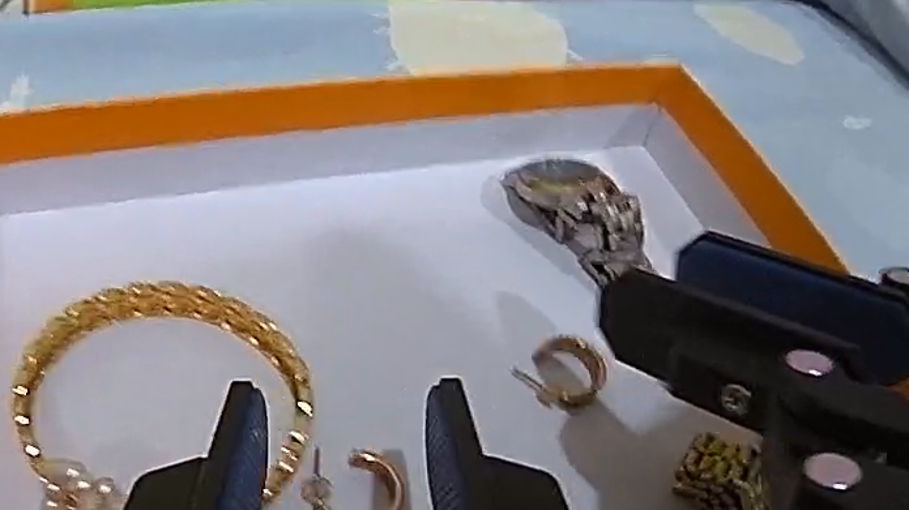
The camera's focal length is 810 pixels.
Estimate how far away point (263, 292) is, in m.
0.18
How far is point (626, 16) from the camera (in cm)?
28.6
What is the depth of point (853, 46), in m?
0.32
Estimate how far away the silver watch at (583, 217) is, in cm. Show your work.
Actual size ~ 2.2 cm
Edge pixels: (559, 245), (615, 181)
Apparent size = sqrt((615 - 559)**2 + (245 - 181)**2) = 85 px
Distance = focal length * actual size / apparent size = 810 * 2.2 / 85 = 21.0 cm
